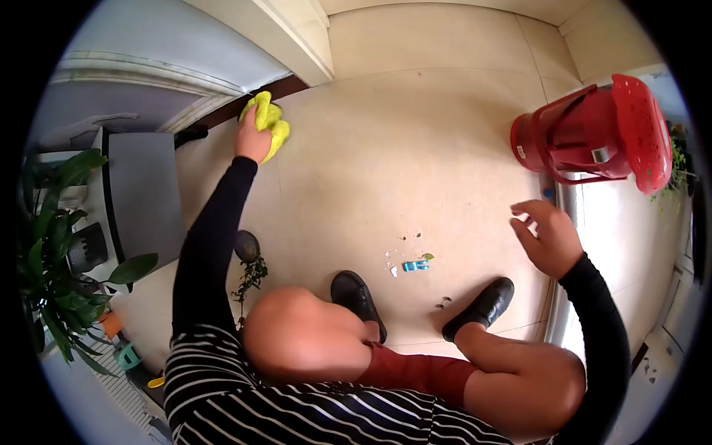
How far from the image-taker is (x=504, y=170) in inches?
19.35

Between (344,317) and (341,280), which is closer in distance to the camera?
(344,317)

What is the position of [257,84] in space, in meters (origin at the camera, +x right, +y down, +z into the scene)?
(-0.246, -0.349, 0.417)

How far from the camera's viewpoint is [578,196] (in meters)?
0.39

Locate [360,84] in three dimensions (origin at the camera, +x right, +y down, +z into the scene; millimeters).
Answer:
(-1, -371, 493)

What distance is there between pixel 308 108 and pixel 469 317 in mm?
721

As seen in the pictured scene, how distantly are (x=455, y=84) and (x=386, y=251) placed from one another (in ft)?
1.57

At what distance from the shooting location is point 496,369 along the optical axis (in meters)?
0.29

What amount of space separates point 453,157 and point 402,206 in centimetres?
18.0

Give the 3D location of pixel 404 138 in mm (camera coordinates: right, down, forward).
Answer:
(105, -227, 516)

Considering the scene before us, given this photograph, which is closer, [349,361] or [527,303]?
[349,361]

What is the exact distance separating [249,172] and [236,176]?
31mm

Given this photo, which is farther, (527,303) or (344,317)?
(527,303)

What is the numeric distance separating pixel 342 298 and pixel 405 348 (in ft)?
0.92

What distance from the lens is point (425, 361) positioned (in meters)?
0.47

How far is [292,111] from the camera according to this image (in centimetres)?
53.1

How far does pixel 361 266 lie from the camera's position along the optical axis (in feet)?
2.02

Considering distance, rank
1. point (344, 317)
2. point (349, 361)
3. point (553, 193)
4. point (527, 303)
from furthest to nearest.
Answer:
1. point (527, 303)
2. point (553, 193)
3. point (344, 317)
4. point (349, 361)

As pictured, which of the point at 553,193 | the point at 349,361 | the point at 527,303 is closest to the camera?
the point at 349,361

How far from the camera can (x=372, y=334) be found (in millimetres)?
541

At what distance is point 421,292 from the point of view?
23.77 inches

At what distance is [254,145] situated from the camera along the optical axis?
386 millimetres

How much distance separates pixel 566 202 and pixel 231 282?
971 millimetres
